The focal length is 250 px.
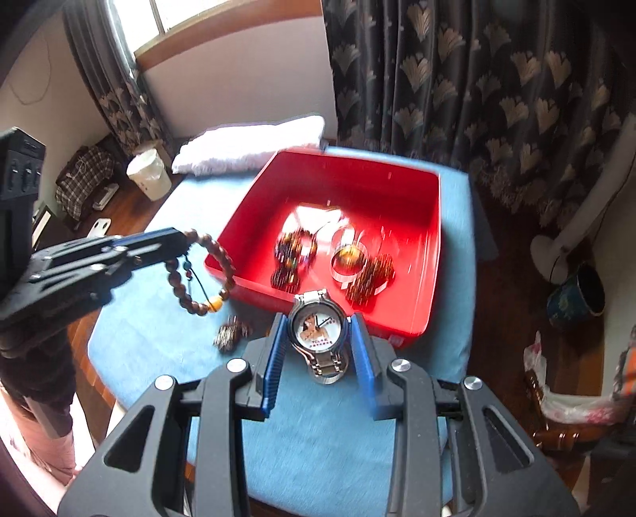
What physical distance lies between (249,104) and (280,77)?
0.810 feet

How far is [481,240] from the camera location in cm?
46.2

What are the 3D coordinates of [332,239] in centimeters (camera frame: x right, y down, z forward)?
(1.9, -2.9, 33.1)

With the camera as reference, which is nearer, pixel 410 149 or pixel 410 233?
pixel 410 233

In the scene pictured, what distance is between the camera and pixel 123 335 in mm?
284

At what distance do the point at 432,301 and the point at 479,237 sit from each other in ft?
1.221

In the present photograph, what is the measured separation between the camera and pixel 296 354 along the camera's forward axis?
0.846 ft

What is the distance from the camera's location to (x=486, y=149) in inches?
28.91

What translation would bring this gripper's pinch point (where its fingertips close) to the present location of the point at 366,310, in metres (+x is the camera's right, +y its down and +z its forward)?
(0.053, 0.021, 0.145)

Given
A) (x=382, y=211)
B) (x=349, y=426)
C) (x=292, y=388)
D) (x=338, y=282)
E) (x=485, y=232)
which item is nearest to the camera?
(x=349, y=426)

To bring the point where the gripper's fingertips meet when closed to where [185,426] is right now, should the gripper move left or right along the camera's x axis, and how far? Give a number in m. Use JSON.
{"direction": "left", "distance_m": 0.046}

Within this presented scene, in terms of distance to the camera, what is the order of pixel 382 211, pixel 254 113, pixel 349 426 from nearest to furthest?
1. pixel 349 426
2. pixel 382 211
3. pixel 254 113

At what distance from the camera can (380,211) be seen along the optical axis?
347 millimetres

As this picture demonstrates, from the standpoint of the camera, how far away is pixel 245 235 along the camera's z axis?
0.322 m

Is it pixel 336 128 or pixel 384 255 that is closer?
pixel 384 255

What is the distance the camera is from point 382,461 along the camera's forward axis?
0.183 m

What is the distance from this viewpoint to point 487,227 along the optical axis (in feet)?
1.459

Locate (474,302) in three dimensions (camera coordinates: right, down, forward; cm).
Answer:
(19.7, 5.3, 26.0)

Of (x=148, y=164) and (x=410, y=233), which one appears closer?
(x=410, y=233)

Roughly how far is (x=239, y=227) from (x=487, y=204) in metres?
1.095

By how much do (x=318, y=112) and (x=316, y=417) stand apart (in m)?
1.103

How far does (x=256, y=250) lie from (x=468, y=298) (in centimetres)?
29.1

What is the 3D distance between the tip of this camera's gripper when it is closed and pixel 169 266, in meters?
0.111

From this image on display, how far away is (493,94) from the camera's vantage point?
1.729 ft

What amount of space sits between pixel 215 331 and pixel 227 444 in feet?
0.864

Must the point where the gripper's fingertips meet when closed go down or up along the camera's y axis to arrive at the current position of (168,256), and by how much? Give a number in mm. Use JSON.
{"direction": "up", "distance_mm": 39}

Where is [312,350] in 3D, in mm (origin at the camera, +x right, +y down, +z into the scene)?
(-3, 43, 111)
